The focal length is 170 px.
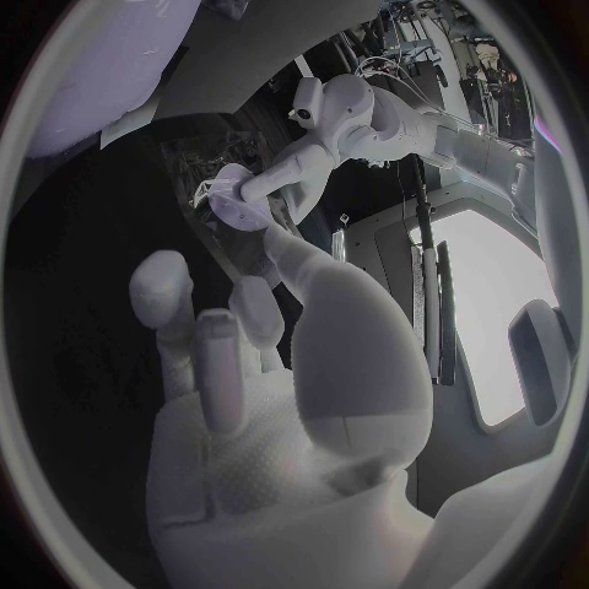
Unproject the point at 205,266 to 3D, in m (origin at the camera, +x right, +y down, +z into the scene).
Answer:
(-0.374, -0.096, 0.669)

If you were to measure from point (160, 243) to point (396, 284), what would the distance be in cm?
203.0

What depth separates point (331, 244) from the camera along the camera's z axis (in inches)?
112.69

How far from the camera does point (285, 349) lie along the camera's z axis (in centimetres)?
108.7

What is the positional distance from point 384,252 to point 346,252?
63.2 centimetres

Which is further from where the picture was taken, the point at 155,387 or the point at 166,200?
the point at 166,200

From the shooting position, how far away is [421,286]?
0.437 m

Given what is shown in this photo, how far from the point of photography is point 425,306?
42.0 centimetres

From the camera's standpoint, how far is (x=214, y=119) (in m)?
0.833

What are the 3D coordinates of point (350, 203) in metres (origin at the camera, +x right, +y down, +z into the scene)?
(1.086, -1.310, 2.681)

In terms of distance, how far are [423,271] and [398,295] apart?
1306mm

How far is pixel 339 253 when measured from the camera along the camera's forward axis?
101.19 inches

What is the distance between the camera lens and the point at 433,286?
410mm

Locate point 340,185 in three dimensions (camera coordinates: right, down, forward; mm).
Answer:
(886, -1517, 2576)

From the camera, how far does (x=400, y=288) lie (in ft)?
5.127

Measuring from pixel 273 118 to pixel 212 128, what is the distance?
1564mm

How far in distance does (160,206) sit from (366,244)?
2.466 meters

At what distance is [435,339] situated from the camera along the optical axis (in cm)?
37.0

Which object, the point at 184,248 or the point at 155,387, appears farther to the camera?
the point at 184,248

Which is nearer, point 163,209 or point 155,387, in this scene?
point 155,387

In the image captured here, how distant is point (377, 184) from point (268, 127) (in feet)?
6.218
